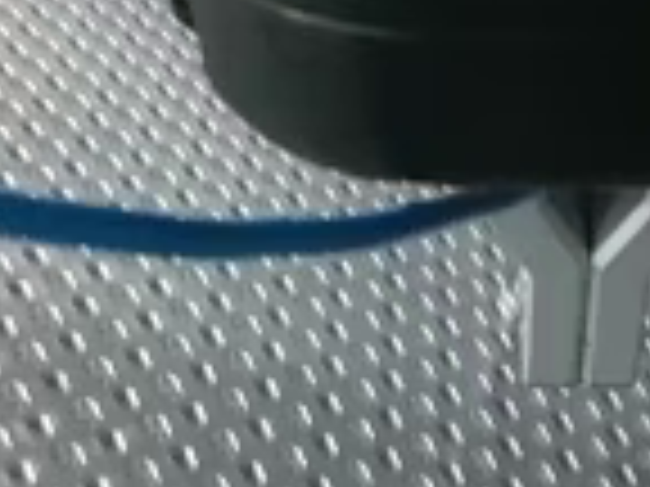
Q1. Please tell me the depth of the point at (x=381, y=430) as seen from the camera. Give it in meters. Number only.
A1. 0.427

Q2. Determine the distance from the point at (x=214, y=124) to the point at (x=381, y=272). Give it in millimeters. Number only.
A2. 108

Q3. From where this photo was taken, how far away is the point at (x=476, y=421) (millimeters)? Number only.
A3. 445

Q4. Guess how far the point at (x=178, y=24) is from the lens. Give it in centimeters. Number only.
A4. 63.9

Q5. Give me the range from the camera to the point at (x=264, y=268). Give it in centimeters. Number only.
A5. 48.8

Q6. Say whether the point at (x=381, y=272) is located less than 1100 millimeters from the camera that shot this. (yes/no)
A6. Yes.

